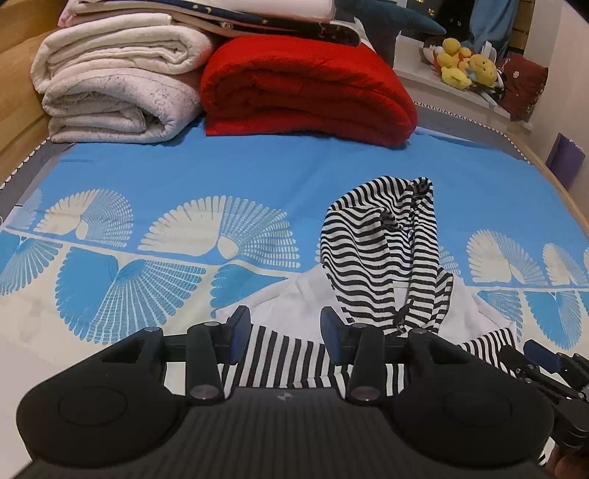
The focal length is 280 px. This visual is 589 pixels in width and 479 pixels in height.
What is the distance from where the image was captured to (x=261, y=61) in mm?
514

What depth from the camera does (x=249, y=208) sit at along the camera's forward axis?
1.647 ft

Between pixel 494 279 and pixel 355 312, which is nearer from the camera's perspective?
pixel 355 312

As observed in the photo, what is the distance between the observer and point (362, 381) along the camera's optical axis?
0.214 ft

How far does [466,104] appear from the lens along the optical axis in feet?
3.303

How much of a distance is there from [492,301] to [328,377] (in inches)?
13.91

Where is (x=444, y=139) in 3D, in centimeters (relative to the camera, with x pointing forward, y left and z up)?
(82.2, -56.8, 38.7)

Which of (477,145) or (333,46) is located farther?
(477,145)

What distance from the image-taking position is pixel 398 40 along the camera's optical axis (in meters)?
1.426

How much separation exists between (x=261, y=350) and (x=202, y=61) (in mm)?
692

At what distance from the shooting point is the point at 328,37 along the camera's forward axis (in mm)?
589

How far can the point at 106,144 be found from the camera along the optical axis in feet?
2.085

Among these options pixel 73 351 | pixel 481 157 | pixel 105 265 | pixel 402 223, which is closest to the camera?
pixel 73 351

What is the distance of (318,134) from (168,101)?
0.413 metres

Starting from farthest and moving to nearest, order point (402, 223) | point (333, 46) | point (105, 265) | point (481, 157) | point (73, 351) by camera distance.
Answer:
point (481, 157), point (333, 46), point (402, 223), point (105, 265), point (73, 351)

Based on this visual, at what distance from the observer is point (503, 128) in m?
1.042

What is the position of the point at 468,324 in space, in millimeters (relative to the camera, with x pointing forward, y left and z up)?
(357, -289, -124)

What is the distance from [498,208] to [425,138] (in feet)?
1.160

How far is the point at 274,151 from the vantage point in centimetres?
63.9

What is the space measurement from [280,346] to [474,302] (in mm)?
329

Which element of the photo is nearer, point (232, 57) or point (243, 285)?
point (243, 285)

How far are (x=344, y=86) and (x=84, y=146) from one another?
2.490ft

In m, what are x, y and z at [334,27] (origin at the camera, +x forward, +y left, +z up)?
(0.553, -0.125, 0.587)
